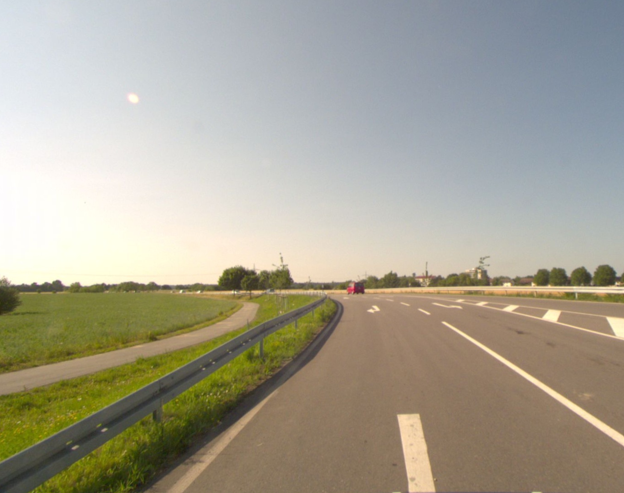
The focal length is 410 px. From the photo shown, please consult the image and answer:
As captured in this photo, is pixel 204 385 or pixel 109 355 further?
pixel 109 355

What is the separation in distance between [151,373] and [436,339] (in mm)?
8969

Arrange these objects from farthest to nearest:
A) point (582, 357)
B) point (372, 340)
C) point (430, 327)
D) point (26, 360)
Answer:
point (26, 360) > point (430, 327) > point (372, 340) > point (582, 357)

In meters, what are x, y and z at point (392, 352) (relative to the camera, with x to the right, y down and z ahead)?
(1.91, 2.42, 9.15)

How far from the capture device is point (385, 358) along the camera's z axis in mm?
8487

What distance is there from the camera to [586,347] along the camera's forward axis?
7991 mm

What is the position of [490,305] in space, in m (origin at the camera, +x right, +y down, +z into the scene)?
(9.33, 3.02, 19.89)

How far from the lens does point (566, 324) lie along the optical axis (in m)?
11.5

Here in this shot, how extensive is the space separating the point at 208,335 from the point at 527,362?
22955 mm

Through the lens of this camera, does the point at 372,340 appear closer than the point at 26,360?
Yes

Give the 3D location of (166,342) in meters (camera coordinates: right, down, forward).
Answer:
(-7.44, 5.27, 24.20)

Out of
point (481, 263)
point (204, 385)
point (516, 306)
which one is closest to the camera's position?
point (204, 385)

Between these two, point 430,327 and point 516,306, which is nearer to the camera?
point 430,327

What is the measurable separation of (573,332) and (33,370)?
688 inches

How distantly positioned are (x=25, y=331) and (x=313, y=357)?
1059 inches

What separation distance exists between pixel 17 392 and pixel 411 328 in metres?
10.5

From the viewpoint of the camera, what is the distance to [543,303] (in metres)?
19.8

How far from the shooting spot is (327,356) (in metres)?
9.37

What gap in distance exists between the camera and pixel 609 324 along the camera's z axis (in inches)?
438

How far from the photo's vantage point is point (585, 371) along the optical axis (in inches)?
241

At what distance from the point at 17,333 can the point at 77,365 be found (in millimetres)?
17068

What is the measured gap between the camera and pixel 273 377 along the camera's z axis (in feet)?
25.2

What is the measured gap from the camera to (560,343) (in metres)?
8.66
